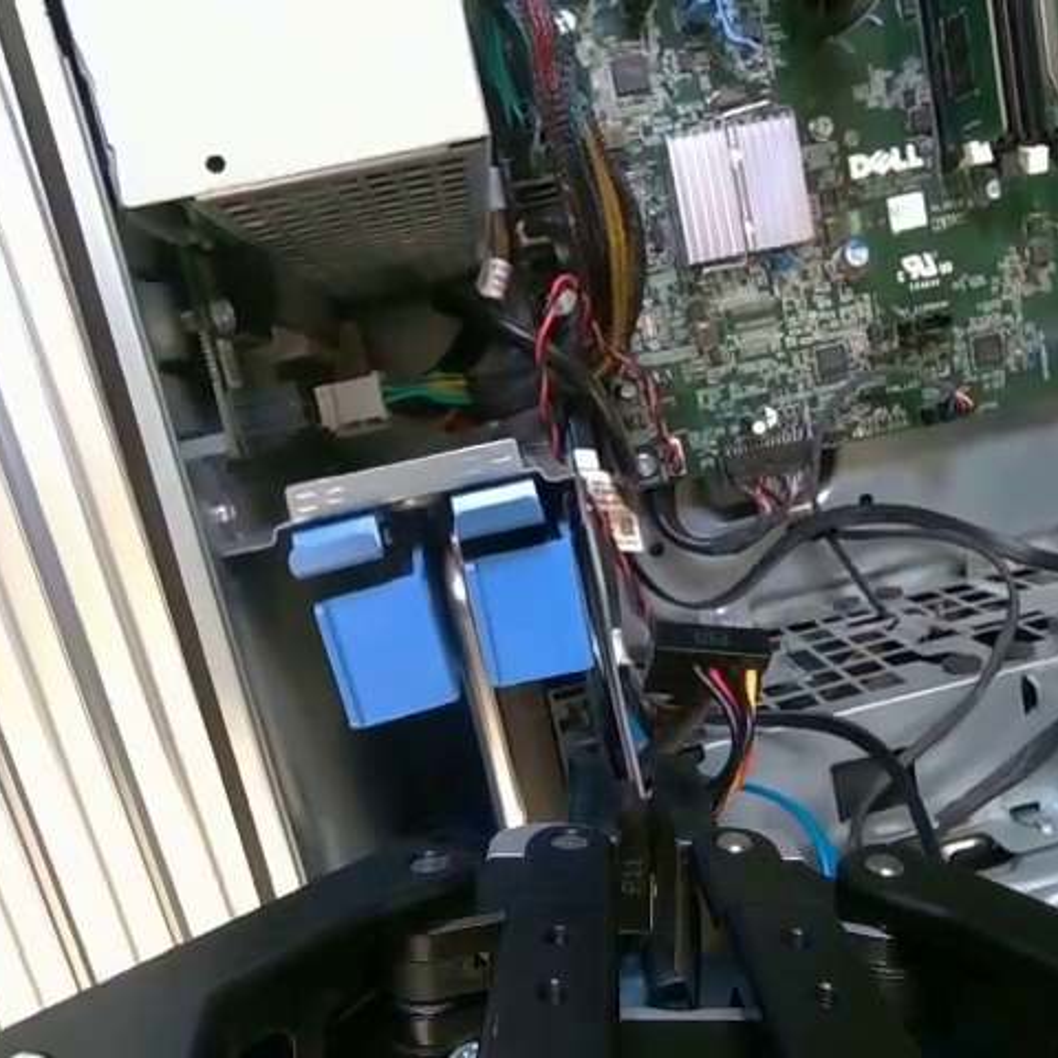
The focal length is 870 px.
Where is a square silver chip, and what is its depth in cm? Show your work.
Location: (737, 170)
Endpoints: (727, 122), (750, 252)
Size in the image = sqrt((750 - 727)^2 + (252 - 122)^2) = 132 px
Actual size ≈ 4.2 cm
Distance = focal length * actual size / size in the image = 870 * 4.2 / 132 = 27.7 cm
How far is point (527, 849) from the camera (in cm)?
11.3
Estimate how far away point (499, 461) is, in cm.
16.3
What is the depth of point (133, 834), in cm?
33.1
